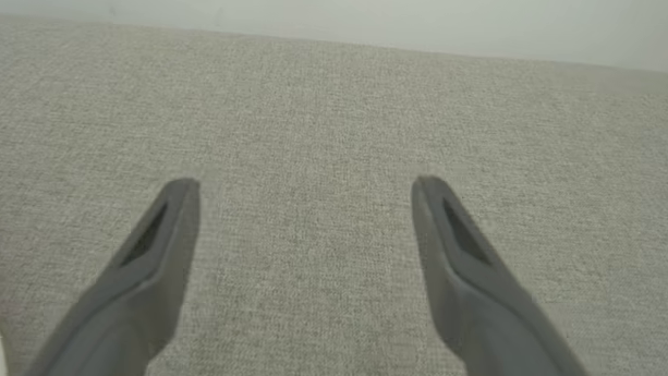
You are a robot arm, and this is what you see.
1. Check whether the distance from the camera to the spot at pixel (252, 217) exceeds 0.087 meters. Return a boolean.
true
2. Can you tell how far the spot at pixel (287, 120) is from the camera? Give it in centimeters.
25.9 centimeters
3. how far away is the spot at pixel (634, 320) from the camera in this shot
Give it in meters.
0.197 meters
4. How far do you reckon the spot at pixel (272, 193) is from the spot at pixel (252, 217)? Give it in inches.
0.6 inches
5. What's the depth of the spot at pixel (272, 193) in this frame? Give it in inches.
8.6 inches
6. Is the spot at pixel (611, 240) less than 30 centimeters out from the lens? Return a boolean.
true
